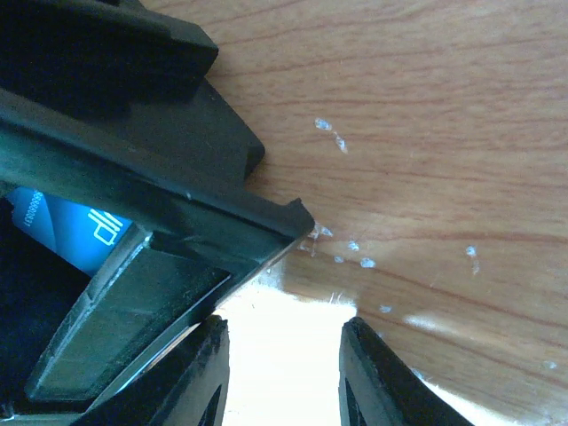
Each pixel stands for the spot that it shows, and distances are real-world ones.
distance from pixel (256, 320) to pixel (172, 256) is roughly 58mm
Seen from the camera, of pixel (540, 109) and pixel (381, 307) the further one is pixel (381, 307).
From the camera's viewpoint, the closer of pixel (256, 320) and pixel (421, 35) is pixel (421, 35).
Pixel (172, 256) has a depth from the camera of 63mm.
